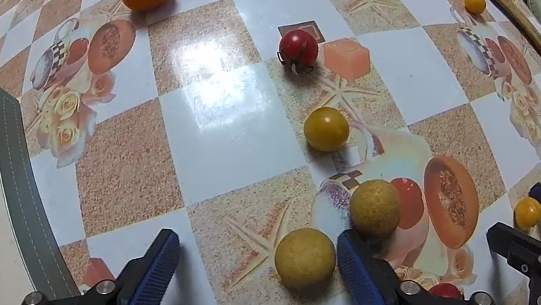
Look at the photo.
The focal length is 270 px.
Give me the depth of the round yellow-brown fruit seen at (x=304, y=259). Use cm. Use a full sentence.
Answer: From the lens, the round yellow-brown fruit seen at (x=304, y=259) is about 10.0 cm away.
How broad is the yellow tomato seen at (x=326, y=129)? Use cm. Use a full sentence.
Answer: From the image, the width of the yellow tomato seen at (x=326, y=129) is estimated at 2.1 cm.
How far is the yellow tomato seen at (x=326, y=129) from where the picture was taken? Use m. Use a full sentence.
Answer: Looking through the camera, the yellow tomato seen at (x=326, y=129) is about 0.117 m away.
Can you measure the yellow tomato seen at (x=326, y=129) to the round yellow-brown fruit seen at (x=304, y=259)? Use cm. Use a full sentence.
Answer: The straight-line distance between the yellow tomato seen at (x=326, y=129) and the round yellow-brown fruit seen at (x=304, y=259) is 5.6 cm.
